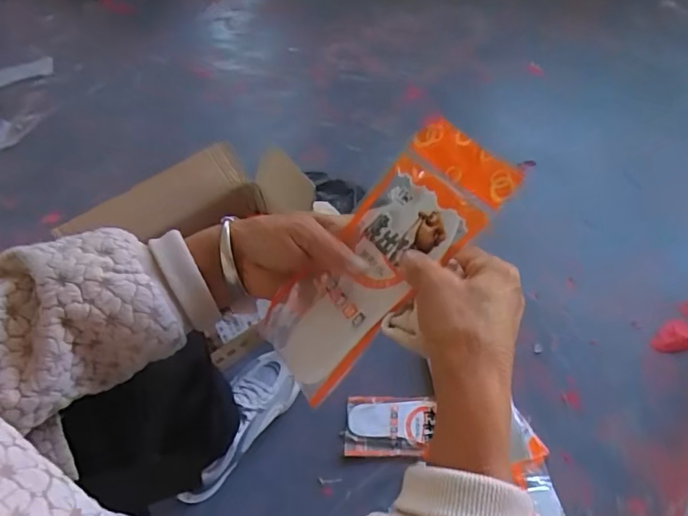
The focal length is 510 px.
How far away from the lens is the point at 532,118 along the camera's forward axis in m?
1.316

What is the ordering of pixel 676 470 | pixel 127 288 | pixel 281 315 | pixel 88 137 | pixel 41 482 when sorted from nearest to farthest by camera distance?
pixel 41 482 < pixel 127 288 < pixel 281 315 < pixel 676 470 < pixel 88 137

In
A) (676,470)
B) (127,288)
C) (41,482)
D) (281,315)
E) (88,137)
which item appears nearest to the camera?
(41,482)

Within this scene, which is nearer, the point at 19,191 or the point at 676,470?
the point at 676,470

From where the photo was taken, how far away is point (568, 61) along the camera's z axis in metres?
1.277

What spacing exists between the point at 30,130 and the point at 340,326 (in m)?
1.173

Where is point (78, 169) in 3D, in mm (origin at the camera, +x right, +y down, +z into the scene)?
(-579, -194, 1164)

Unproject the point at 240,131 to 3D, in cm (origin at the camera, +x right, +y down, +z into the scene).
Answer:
(-24.9, -31.0, 126.2)

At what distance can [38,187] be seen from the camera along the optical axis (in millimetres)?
1136

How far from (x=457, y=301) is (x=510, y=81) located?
1161 millimetres

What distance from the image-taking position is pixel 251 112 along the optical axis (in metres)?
1.230

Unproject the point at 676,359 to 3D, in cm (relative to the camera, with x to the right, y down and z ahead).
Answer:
(52.6, 16.1, 75.8)

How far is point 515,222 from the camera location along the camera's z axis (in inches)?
46.12

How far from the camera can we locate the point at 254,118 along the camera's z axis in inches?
48.13

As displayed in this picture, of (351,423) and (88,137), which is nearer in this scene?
(351,423)

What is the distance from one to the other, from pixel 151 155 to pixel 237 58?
354 mm

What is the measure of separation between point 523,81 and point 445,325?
1.189 meters

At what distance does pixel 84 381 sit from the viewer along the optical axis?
347 mm

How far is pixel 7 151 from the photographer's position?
1199 mm

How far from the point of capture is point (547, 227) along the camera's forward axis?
1154 mm

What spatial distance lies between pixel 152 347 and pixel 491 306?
0.222 metres

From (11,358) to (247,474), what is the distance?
469 mm
